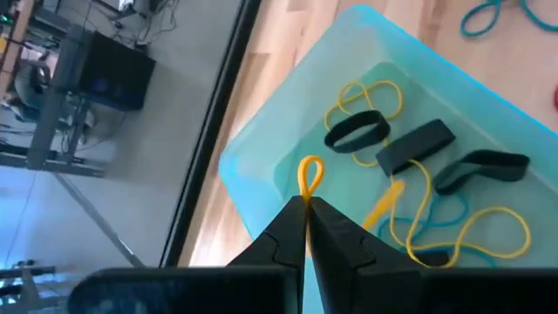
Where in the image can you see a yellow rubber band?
(310,173)

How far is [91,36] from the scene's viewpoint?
2076 mm

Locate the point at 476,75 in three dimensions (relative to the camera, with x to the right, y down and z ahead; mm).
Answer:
(148, -64, 212)

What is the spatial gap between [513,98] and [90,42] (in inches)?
101.90

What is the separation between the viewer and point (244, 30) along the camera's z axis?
37.9 cm

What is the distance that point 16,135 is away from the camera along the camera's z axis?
2.575 metres

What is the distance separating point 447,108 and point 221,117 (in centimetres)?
26.7

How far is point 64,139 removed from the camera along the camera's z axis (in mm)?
2610

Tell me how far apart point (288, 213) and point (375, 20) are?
0.182 meters

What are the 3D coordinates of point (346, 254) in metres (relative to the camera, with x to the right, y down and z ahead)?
(0.015, 0.021, 0.064)

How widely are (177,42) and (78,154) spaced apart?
1695 mm

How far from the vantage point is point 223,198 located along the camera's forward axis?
0.354m

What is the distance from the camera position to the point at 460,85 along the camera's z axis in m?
0.173

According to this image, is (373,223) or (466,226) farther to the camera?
(373,223)

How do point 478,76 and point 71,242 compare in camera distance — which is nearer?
point 478,76

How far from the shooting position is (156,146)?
2118 mm

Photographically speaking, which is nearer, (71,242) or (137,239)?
(137,239)

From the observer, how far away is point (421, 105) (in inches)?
9.11
